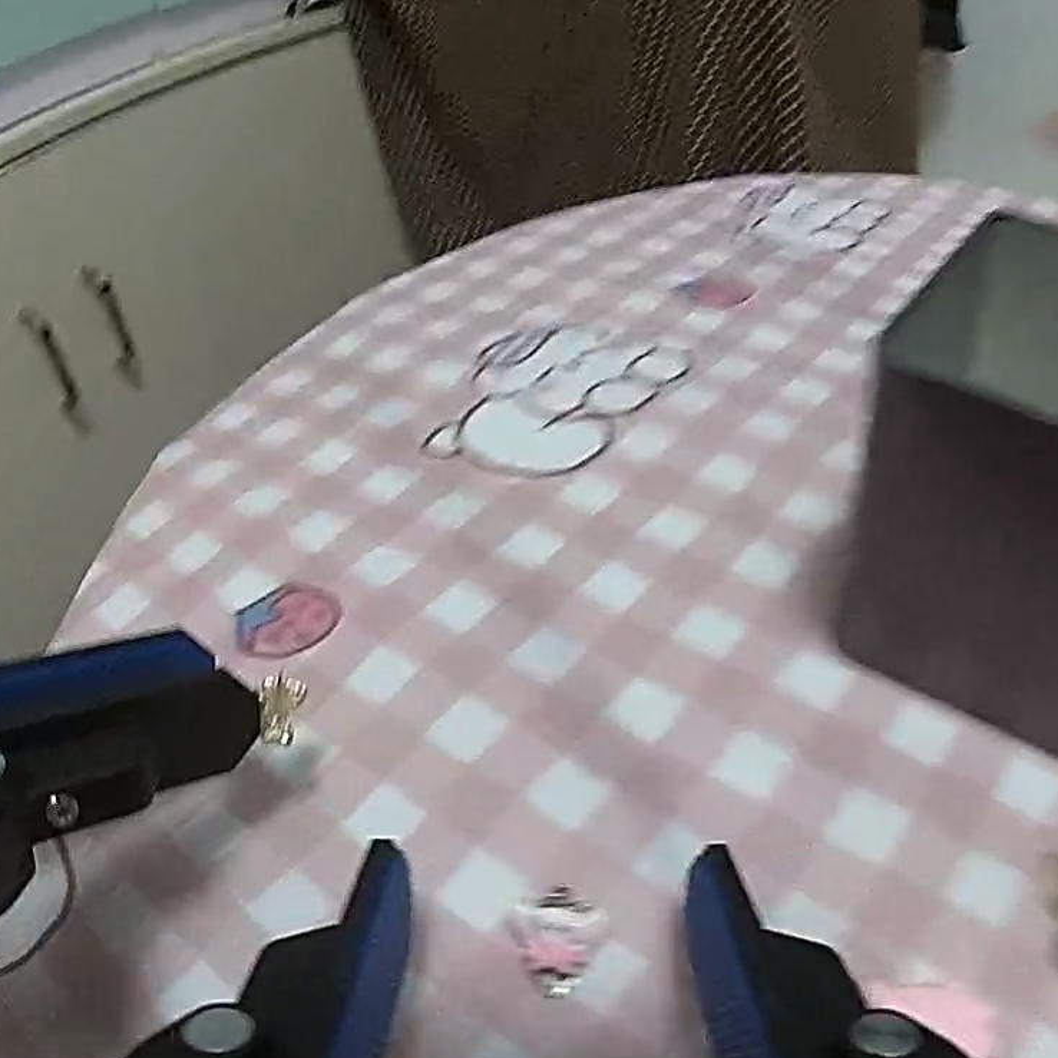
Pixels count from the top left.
Is there more horizontal room between the gold fitting and the right edge of the photo than between it and the left edge?
Options: yes | no
=> yes
In photo terms, if a rope tied to the gold fitting is pulled leftwards, does the gold fitting move toward the centre or away from the centre?
Options: away from the centre | toward the centre
=> away from the centre
